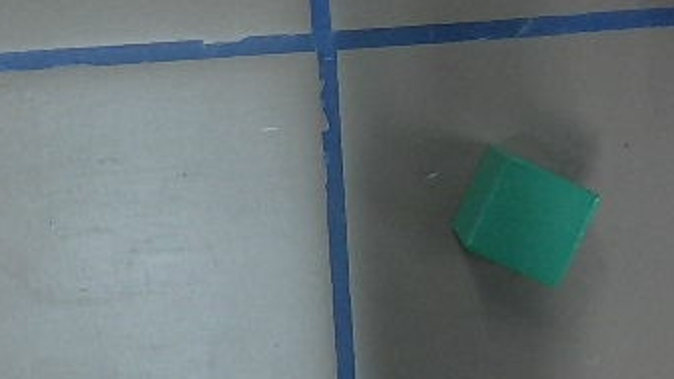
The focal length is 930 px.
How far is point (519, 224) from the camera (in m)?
0.441
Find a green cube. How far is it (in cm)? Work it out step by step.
Pixel: (523, 218)
Edge pixels: (503, 264), (546, 169)
Size in the image = sqrt((546 - 503)^2 + (264 - 169)^2) = 104 px
Real size ≈ 5.0 cm
Depth = focal length * real size / size in the image = 930 * 5.0 / 104 = 44.7 cm
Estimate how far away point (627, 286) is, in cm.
49.5
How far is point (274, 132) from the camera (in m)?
0.481
